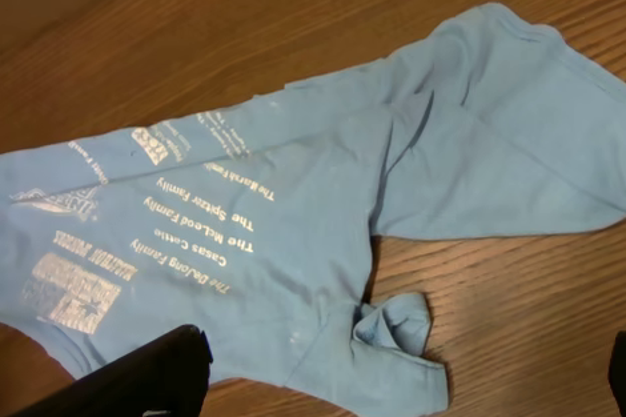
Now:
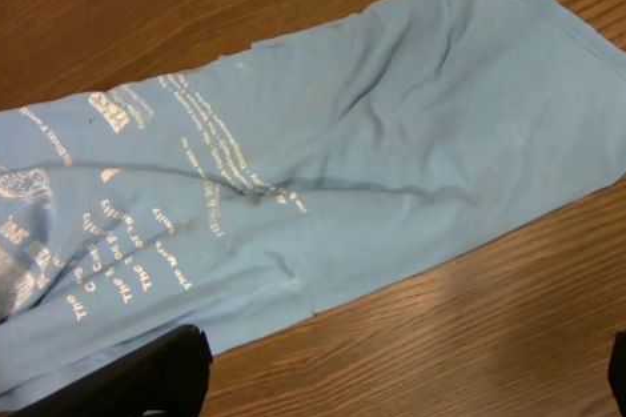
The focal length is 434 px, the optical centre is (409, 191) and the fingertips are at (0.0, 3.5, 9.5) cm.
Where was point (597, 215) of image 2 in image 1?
[610, 251]
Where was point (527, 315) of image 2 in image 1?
[543, 348]
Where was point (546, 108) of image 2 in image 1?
[562, 141]
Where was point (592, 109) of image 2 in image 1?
[604, 139]
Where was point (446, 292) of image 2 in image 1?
[464, 324]
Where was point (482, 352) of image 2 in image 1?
[499, 384]
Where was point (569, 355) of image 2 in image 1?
[584, 389]
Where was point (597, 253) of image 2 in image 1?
[611, 289]
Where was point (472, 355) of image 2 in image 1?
[488, 387]
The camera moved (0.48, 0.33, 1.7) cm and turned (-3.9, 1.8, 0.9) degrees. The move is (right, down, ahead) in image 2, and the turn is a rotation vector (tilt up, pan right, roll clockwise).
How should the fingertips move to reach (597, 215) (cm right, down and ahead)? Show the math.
Same point in image 1: (610, 251)
Lens distortion: small
With the camera's turn undone = (610, 251) rotated by (3.9, -1.8, -0.9) degrees = (593, 218)
Shift in x = 593 - 597 = -4 px, too small to triangulate
Depth: about 28.9 cm
Right of the camera = (x - centre x) * depth / focal length = (597 - 409) * 28.9 / 434 = 12.5 cm
Down from the camera = (y - centre y) * depth / focal length = (215 - 191) * 28.9 / 434 = 1.6 cm
Offset = (right, down, depth) - fingertips = (12.5, 1.6, 28.9) - (0.0, 3.5, 9.5) = (12.5, -1.9, 19.4) cm
Between the fingers? no
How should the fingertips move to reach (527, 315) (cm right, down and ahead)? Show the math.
Same point in image 1: (543, 348)
Lens distortion: small
With the camera's turn undone = (543, 348) rotated by (3.9, -1.8, -0.9) degrees = (528, 312)
Shift in y = 312 - 315 = -3 px, too small to triangulate
Depth: about 28.9 cm
Right of the camera = (x - centre x) * depth / focal length = (527 - 409) * 28.9 / 434 = 7.9 cm
Down from the camera = (y - centre y) * depth / focal length = (315 - 191) * 28.9 / 434 = 8.3 cm
Offset = (right, down, depth) - fingertips = (7.9, 8.3, 28.9) - (0.0, 3.5, 9.5) = (7.9, 4.8, 19.4) cm
Between the fingers? no
